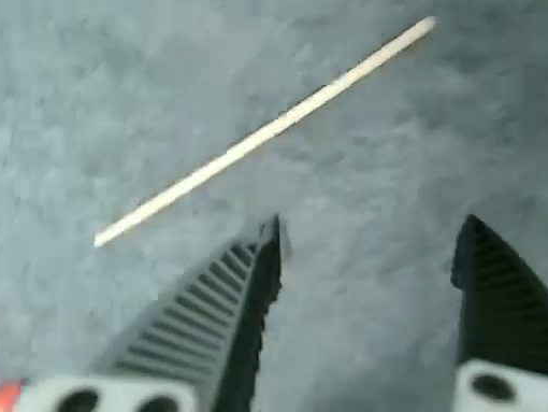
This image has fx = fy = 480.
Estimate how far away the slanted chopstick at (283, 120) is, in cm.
23.2
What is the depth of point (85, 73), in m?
0.225
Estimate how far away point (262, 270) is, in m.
0.113
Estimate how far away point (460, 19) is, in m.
0.221
